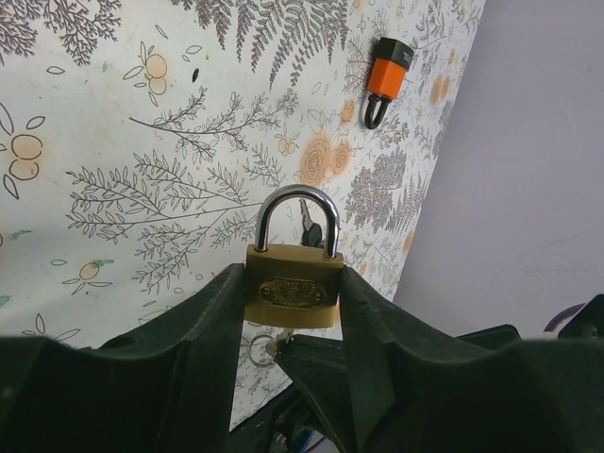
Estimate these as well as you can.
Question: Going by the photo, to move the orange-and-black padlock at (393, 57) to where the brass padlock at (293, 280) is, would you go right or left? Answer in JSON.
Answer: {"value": "left"}

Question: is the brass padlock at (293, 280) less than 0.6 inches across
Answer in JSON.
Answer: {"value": false}

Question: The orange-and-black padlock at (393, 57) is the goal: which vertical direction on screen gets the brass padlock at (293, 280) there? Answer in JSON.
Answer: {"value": "up"}

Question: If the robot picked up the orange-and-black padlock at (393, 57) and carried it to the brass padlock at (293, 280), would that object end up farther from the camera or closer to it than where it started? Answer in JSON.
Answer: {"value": "closer"}

